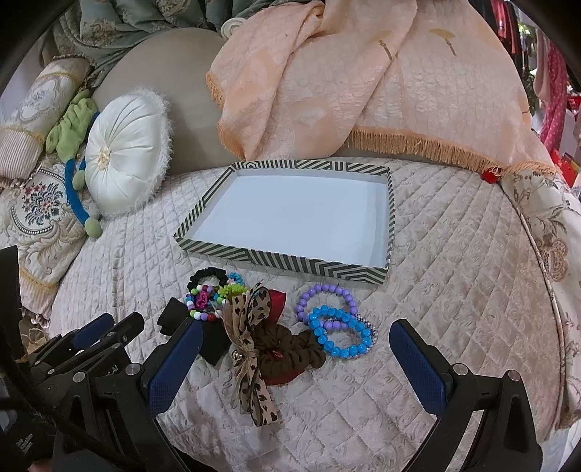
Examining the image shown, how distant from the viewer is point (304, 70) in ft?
1.155

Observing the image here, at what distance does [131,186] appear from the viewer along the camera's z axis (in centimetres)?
45.4

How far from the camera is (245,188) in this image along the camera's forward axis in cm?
44.2

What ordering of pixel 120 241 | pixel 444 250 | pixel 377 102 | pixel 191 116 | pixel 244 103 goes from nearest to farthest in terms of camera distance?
pixel 444 250 < pixel 377 102 < pixel 244 103 < pixel 120 241 < pixel 191 116

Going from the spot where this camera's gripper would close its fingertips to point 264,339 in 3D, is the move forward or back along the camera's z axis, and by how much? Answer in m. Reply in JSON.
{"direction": "forward", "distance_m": 0.076}

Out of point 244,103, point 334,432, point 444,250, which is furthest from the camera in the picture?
point 244,103

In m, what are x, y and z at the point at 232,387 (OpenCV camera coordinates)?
(-0.066, 0.143, 0.212)

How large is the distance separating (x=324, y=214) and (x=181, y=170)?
21.02 inches

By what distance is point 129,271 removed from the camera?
365 millimetres

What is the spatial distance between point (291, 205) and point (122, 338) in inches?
12.74

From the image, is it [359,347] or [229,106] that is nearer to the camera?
[359,347]

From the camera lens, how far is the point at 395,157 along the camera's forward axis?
0.438 metres

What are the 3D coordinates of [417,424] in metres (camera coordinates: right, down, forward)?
(0.125, 0.168, 0.152)

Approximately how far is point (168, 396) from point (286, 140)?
510 mm

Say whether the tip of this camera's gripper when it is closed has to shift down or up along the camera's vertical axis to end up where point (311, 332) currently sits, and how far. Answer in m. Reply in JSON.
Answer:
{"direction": "down", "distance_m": 0.041}

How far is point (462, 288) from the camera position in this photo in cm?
23.3

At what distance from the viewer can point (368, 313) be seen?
0.800 feet

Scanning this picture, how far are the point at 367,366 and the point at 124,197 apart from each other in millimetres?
652

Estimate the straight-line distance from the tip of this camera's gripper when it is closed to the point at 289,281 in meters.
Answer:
0.161

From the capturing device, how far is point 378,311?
9.58 inches

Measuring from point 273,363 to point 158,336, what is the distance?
0.185m

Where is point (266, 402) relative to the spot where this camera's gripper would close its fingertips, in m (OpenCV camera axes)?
(-0.024, 0.095, 0.044)

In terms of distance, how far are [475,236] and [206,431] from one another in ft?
1.543

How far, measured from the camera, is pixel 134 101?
1.253ft

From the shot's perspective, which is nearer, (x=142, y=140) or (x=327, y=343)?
(x=327, y=343)

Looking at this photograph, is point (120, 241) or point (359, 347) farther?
point (120, 241)

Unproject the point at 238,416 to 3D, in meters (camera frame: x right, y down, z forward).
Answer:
(-0.058, 0.170, 0.190)
